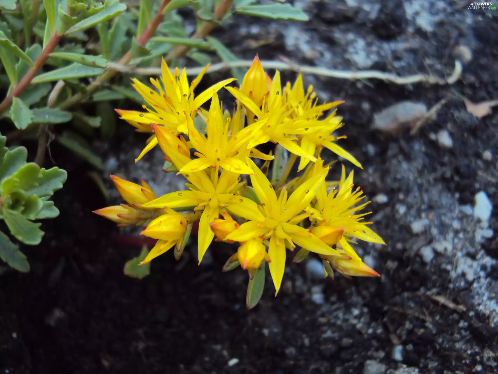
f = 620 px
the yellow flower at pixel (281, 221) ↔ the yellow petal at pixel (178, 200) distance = 1.5 centimetres
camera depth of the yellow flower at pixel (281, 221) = 9.1 centimetres
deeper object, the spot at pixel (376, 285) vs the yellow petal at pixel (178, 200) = The spot at pixel (376, 285)
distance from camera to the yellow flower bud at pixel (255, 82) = 9.7 centimetres
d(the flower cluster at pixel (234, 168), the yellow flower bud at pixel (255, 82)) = 1.7 centimetres
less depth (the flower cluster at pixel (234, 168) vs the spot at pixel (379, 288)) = The flower cluster at pixel (234, 168)
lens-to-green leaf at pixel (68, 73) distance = 10.2 centimetres
